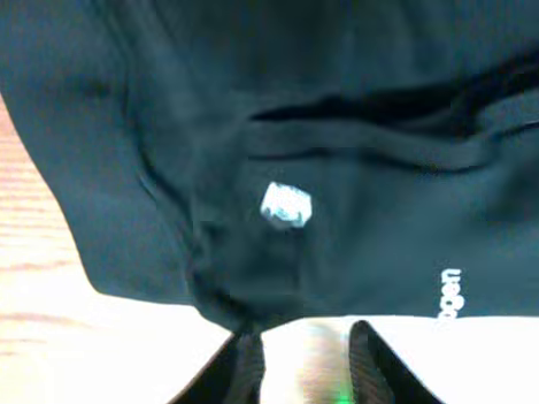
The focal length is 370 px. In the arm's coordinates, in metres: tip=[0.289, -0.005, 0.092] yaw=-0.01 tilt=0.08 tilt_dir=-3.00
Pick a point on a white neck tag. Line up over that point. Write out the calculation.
White neck tag: at (285, 206)
Where the gripper would land: (321, 185)
Error right in the image ≈ -0.018 m
Error up in the image ≈ -0.013 m
Image right, in the arm's axes = (cos(yaw), sin(yaw)) = (cos(-0.01), sin(-0.01)) = (1.000, -0.010)
Image up, in the arm's axes = (-sin(yaw), cos(yaw)) = (0.010, 1.000)
Move = error right · image right + error up · image up = -0.018 · (1.000, -0.010) + (-0.013) · (0.010, 1.000) = (-0.018, -0.013) m
New position = tip + move = (0.289, -0.005) + (-0.018, -0.013) = (0.271, -0.018) m
Length of the move = √((-0.018)² + (-0.013)²) = 0.022 m
Already lined up (within 0.02 m)? 0.022 ≥ 0.02, so no
